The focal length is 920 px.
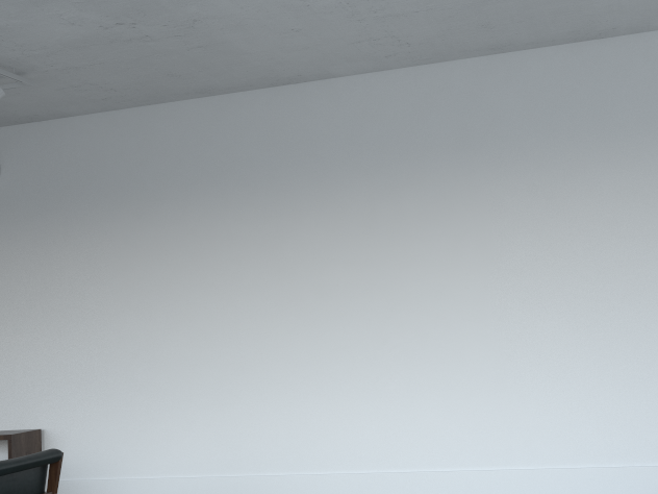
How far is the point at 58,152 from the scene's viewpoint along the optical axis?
7.99m

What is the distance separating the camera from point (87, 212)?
7.86 m

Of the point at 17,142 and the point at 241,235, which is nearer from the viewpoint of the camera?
the point at 241,235

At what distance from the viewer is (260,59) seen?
6659 mm

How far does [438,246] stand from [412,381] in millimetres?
1023

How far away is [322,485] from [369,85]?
3062 millimetres

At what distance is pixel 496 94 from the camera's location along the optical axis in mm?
6799

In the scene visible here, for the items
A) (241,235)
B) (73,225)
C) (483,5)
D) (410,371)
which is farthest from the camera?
(73,225)

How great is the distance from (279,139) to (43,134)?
2.19m

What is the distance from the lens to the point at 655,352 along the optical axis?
631 cm

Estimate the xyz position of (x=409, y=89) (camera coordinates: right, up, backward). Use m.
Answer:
(0.62, 1.21, -7.02)

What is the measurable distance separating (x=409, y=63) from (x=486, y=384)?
2.45 m

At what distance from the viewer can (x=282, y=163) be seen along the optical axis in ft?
24.0

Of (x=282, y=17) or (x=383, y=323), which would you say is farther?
(x=383, y=323)

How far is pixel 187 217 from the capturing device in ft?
24.8

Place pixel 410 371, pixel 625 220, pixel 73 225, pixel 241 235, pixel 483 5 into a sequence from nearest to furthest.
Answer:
pixel 483 5 → pixel 625 220 → pixel 410 371 → pixel 241 235 → pixel 73 225

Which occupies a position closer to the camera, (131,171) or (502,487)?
(502,487)

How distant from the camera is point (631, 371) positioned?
20.8 ft

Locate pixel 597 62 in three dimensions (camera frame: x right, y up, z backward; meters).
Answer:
(1.94, 1.34, -6.57)

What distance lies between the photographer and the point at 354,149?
281 inches

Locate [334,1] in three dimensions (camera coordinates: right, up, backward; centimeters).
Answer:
(4, 149, -557)

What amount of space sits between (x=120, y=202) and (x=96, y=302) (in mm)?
852

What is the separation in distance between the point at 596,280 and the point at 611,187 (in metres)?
0.68
